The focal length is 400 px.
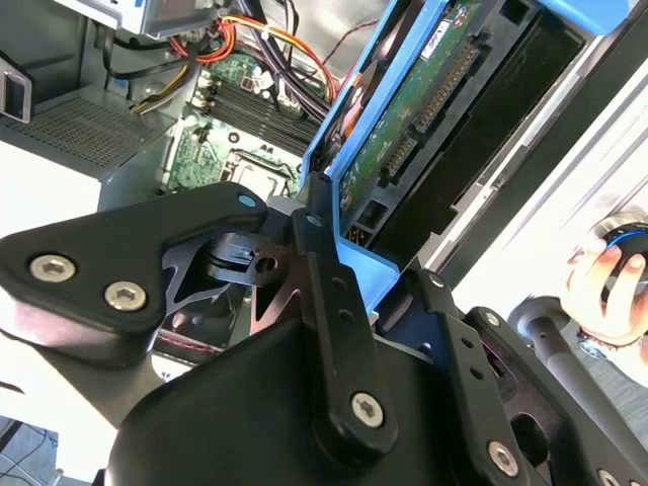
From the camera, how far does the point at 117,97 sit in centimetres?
38.9

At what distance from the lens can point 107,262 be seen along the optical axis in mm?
72

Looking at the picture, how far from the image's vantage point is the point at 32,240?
0.224ft

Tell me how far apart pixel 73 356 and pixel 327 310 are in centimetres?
4.5

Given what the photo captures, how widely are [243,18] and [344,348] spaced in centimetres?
26.7

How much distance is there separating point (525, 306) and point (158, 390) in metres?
0.54

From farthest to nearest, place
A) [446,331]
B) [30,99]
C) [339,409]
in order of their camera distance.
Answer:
1. [30,99]
2. [446,331]
3. [339,409]

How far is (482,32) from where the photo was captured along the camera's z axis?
103mm

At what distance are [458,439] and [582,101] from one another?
8.73 inches

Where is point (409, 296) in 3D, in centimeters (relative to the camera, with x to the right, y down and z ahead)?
(2.7, 1.7, 12.4)

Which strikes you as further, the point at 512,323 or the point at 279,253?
the point at 512,323

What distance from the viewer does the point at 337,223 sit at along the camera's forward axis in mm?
132

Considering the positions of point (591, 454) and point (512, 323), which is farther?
point (512, 323)

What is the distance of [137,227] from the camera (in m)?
0.08

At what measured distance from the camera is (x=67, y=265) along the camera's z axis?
67mm

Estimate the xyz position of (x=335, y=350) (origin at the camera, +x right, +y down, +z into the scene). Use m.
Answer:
(0.002, 0.020, 0.072)

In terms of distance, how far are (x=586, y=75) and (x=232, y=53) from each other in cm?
27.5

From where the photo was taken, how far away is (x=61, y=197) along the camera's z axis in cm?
28.4

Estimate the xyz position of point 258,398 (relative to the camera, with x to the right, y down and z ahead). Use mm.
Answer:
(-11, 26, 65)

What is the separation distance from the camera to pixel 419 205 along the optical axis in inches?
4.97

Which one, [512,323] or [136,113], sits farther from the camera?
[512,323]

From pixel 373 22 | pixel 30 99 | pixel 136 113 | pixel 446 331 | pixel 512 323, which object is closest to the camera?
pixel 446 331

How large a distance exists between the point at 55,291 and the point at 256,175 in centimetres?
36.5
